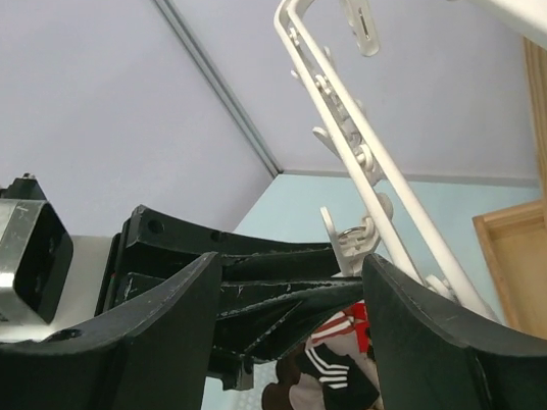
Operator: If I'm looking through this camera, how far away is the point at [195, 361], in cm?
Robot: Around 11.2 cm.
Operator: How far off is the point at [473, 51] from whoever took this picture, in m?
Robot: Around 0.582 m.
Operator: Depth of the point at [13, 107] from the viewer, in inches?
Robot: Around 29.0 in.
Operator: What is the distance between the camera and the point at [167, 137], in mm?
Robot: Around 947 mm.
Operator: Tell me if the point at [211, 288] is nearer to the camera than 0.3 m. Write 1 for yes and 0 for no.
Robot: 1
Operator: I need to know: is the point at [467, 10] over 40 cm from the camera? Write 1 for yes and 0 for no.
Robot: 1
